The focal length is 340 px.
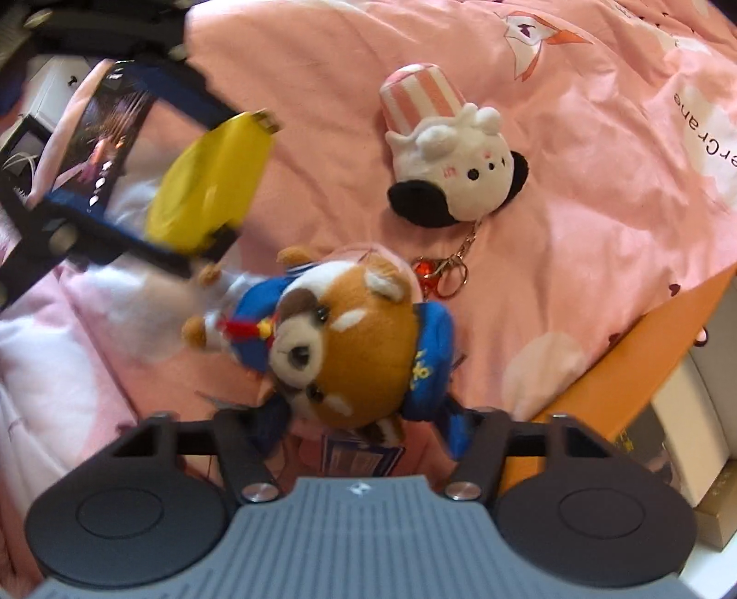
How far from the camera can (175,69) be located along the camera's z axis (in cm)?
9.0

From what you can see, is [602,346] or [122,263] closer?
[122,263]

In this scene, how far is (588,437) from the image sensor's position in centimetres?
6.9

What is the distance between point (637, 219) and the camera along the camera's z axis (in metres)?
0.22

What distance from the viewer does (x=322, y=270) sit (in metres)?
0.13

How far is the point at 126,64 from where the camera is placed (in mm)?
77

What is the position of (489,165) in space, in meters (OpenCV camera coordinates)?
(0.082, -0.092, 0.197)

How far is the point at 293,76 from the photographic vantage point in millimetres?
202

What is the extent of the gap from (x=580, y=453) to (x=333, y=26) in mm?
284

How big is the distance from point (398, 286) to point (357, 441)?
0.232 ft

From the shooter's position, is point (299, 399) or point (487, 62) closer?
point (299, 399)

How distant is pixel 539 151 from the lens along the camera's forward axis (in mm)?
247

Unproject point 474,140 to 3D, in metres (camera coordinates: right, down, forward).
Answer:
(0.069, -0.104, 0.188)

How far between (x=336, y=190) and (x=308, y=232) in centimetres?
3.4

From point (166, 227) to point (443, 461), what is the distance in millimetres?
206

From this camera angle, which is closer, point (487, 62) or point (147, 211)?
point (147, 211)

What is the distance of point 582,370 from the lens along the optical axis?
0.670ft

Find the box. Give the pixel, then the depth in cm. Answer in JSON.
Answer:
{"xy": [621, 369], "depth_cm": 15.9}

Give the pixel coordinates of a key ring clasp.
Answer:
[441, 272]

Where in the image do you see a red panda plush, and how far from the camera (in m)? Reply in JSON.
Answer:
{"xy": [350, 350], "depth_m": 0.115}
